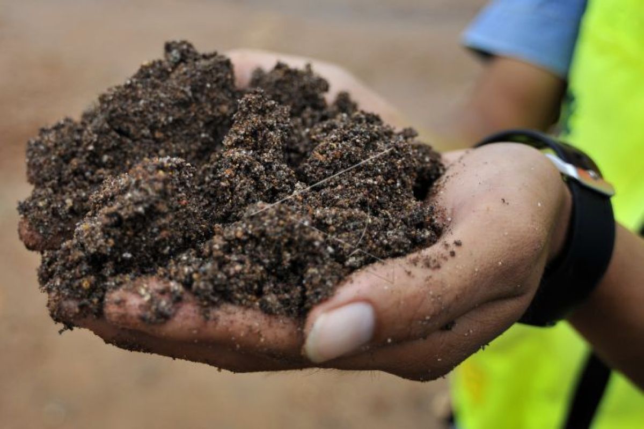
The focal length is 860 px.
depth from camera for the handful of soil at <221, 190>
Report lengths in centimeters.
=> Roughly 30.5 cm.
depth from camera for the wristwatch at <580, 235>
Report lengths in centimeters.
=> Roughly 31.2 cm.
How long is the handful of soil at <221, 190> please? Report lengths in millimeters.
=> Around 151 mm, longest side.
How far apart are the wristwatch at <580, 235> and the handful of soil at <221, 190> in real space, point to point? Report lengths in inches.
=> It comes to 5.2 in.
